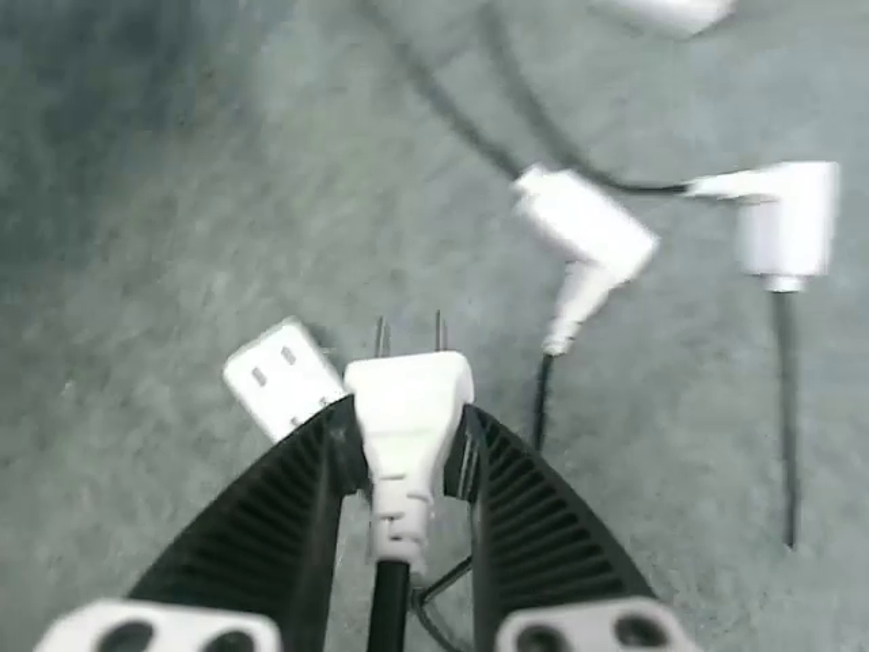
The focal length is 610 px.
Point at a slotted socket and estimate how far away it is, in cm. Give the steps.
Location: (283, 371)
Edges: (242, 405), (323, 350)
Apparent size = sqrt((323 - 242)^2 + (405 - 350)^2) = 98 px
Actual size: about 3.4 cm
Depth = focal length * actual size / apparent size = 610 * 3.4 / 98 = 21.2 cm
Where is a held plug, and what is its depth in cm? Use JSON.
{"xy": [409, 394], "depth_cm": 13.0}
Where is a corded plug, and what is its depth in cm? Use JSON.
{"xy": [587, 231], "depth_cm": 23.3}
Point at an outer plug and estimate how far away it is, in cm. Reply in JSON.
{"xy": [788, 219], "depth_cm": 26.7}
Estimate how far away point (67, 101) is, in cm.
20.0
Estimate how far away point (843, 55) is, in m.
0.299
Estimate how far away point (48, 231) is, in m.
0.201
